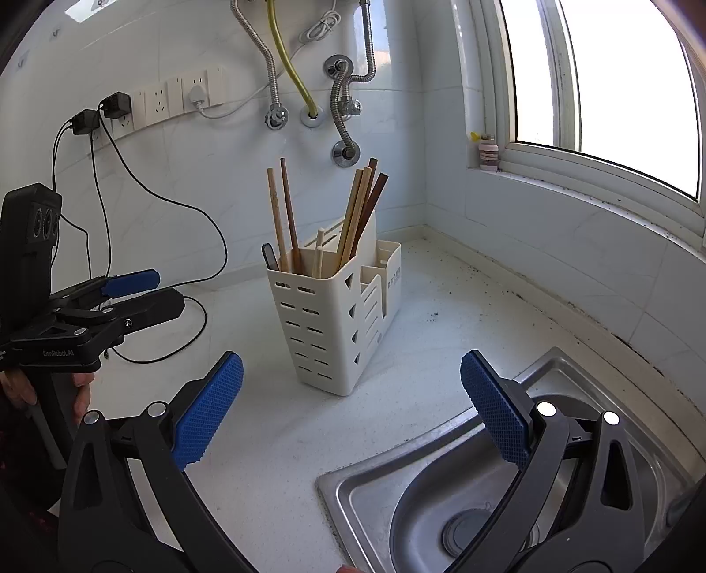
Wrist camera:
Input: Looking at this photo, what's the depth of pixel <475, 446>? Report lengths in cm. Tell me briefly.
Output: Looks like 24.6 cm.
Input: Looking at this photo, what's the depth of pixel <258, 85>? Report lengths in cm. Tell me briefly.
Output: Looks like 42.0 cm.
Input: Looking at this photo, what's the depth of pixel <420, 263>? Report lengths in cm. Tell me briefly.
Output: Looks like 60.2 cm.
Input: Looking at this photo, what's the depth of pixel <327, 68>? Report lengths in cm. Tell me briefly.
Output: Looks like 45.0 cm.
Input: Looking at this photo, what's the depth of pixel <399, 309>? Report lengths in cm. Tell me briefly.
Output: Looks like 46.2 cm.
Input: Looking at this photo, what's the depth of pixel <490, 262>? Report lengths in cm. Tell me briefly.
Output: Looks like 51.8 cm.
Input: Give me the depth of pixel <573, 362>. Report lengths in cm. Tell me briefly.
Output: The depth is 28.5 cm.
